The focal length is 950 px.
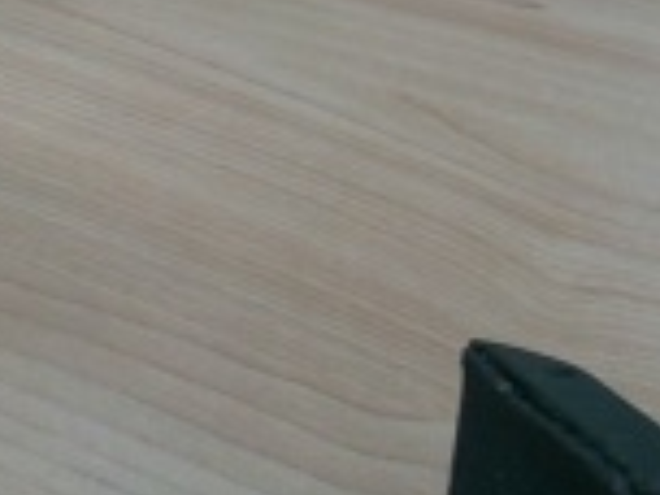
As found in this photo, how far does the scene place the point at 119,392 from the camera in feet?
0.606

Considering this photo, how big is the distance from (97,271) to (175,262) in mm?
18

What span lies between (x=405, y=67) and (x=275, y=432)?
0.123 metres

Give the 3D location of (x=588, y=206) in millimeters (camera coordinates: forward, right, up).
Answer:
(241, 58, 9)

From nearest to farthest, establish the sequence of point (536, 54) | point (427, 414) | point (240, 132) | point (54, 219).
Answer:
point (427, 414) < point (54, 219) < point (240, 132) < point (536, 54)

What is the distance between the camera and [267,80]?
259 millimetres

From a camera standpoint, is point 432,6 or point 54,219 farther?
point 432,6

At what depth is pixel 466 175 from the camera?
24.3cm

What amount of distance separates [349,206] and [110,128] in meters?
0.063

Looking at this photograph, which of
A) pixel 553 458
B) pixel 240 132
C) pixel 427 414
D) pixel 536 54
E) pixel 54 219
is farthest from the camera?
pixel 536 54

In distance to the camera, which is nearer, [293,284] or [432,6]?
[293,284]

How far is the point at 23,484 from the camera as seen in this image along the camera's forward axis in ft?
0.549

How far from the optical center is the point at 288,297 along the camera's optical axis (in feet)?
0.683

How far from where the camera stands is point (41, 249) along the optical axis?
0.207 meters

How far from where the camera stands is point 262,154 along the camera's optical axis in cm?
23.9

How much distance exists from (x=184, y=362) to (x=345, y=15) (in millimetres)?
131

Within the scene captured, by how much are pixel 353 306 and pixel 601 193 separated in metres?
0.072

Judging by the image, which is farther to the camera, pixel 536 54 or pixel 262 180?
pixel 536 54

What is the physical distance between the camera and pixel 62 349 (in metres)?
0.190

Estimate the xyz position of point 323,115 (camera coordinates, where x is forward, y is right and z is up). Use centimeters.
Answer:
(25.2, -0.3, 3.4)

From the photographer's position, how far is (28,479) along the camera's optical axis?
168 mm

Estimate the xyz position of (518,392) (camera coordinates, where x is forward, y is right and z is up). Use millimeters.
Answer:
(97, 18, -14)

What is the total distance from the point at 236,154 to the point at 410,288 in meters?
0.056
